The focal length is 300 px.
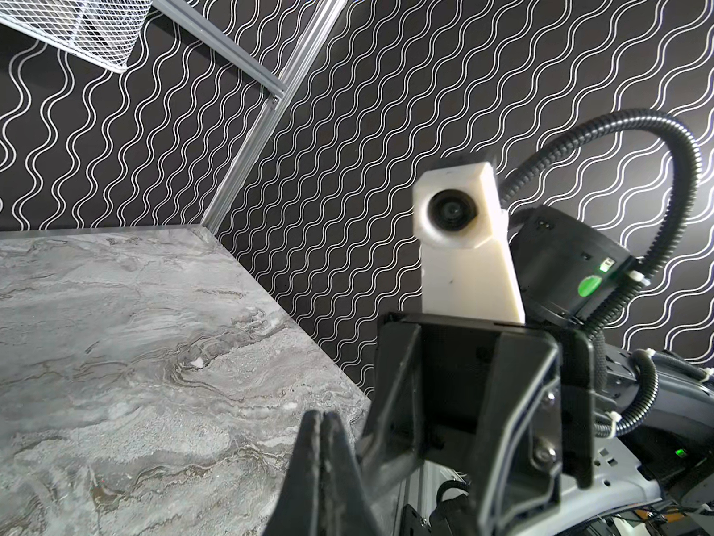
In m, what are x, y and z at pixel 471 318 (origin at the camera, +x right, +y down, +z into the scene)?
(0.058, 0.024, 0.166)

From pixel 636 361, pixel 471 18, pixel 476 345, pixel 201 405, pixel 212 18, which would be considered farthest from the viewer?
pixel 471 18

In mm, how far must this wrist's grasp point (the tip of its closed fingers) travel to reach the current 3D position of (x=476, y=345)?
85

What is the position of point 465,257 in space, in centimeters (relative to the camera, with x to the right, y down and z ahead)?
(5.0, -0.5, 14.9)

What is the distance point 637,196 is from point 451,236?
61.1 centimetres

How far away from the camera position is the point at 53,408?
305 mm

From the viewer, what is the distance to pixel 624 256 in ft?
0.660

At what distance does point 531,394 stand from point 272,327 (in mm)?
609

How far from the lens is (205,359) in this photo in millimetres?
485

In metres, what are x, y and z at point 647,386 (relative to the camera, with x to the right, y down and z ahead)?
(0.226, 0.086, 0.269)

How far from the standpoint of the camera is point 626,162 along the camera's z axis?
555mm

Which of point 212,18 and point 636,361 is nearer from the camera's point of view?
point 636,361

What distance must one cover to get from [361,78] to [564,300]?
620 mm

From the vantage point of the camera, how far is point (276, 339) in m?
0.647

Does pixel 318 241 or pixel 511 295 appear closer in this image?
pixel 511 295

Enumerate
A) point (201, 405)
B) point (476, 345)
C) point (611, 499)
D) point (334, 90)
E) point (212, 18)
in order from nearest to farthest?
point (476, 345) → point (611, 499) → point (201, 405) → point (212, 18) → point (334, 90)

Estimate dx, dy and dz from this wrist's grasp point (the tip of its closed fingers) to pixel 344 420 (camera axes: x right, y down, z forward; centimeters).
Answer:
(-1.9, 23.5, 51.4)

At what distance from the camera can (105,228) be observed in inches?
21.58

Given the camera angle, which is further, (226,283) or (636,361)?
(226,283)

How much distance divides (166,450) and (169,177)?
506mm

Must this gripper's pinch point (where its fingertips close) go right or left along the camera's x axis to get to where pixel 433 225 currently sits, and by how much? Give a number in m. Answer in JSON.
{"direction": "right", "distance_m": 0.045}

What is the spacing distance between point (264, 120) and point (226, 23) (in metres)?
0.243

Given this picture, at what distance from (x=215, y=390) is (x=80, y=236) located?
35.2cm

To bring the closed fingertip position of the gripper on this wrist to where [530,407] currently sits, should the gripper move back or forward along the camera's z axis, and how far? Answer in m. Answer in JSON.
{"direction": "forward", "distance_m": 0.020}

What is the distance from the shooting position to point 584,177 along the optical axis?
0.576 m

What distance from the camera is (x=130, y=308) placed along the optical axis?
0.452 meters

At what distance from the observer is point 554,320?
0.205m
